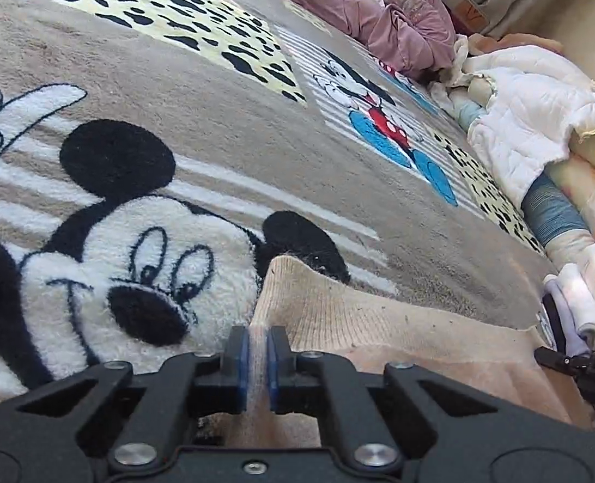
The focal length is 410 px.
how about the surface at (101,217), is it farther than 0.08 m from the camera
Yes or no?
Yes
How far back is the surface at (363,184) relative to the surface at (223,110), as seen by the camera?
Around 0.059 m
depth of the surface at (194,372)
Around 0.094 m
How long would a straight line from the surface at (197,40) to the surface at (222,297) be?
Around 0.299 m
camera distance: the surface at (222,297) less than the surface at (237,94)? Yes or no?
Yes
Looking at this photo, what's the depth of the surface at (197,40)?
Around 0.358 m
